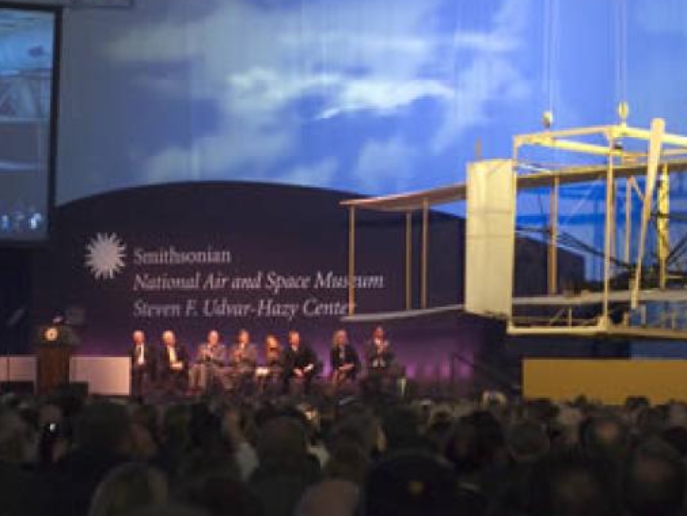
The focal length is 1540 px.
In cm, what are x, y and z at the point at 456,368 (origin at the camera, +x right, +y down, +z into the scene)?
(154, 151, 2099)

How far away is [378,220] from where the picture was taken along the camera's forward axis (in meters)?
22.0

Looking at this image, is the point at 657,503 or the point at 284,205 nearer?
the point at 657,503

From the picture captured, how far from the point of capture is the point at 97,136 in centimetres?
2330

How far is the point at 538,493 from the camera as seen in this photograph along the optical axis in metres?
2.98

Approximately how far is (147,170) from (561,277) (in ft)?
21.1

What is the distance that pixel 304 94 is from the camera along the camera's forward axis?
73.4ft

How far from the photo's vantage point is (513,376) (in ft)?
68.2

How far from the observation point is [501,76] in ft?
68.8

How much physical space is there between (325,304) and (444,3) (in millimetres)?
4589

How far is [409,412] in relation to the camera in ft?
25.4

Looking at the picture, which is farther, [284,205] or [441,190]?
[284,205]

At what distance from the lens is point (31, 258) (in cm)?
2317

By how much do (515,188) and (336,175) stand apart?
25.2ft

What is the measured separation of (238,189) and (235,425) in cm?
1491

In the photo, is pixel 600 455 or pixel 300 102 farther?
pixel 300 102

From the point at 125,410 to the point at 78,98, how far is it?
18.6 metres

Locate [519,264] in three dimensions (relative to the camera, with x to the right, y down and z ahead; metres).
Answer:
(2.41, 0.09, 21.04)

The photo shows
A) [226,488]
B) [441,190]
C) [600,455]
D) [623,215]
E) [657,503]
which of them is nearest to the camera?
[226,488]

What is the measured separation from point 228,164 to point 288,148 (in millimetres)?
953

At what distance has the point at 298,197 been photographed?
22297mm

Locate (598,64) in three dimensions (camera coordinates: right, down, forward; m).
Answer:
(3.55, -2.70, 21.24)

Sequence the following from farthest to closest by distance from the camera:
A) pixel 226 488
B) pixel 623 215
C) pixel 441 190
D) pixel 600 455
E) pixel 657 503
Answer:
1. pixel 623 215
2. pixel 441 190
3. pixel 600 455
4. pixel 657 503
5. pixel 226 488
